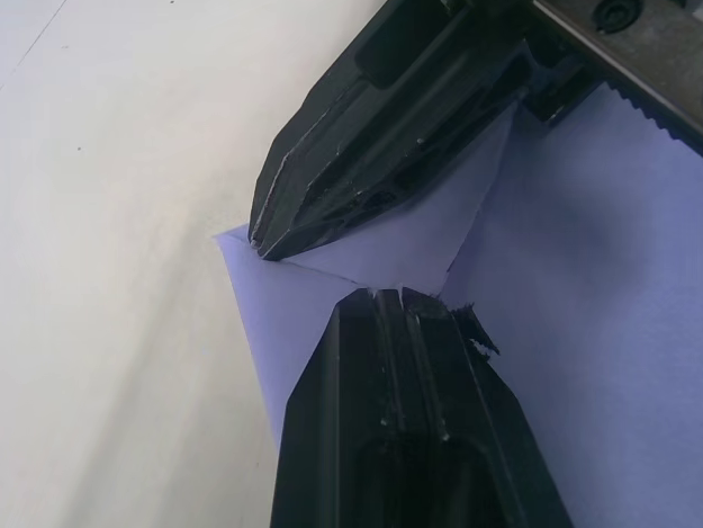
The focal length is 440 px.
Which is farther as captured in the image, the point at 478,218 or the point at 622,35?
the point at 478,218

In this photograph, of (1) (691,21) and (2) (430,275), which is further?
(2) (430,275)

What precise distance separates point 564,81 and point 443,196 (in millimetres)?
35

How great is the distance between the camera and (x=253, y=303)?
109 mm

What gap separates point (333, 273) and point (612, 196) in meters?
0.064

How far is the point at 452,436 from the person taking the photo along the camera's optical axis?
5.6cm

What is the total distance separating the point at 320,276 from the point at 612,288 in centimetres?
6.3

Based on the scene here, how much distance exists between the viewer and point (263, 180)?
0.101 m

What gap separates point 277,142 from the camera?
0.098 m

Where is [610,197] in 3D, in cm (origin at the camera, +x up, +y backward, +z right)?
(1.5, -9.7, 5.7)

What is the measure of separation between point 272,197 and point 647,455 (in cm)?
8.8

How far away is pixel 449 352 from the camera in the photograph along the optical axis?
66mm

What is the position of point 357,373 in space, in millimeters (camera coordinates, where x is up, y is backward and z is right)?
(-15, -61, 1)

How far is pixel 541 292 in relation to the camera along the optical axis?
93 millimetres

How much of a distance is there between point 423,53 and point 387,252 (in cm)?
4.3

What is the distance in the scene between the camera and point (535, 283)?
0.310 feet

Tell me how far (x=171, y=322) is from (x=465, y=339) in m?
0.100

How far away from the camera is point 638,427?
0.262 feet

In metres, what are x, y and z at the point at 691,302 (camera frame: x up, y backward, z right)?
(-0.007, -0.083, 0.064)

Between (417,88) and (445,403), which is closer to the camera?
(445,403)

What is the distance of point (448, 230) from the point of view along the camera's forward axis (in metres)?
0.104
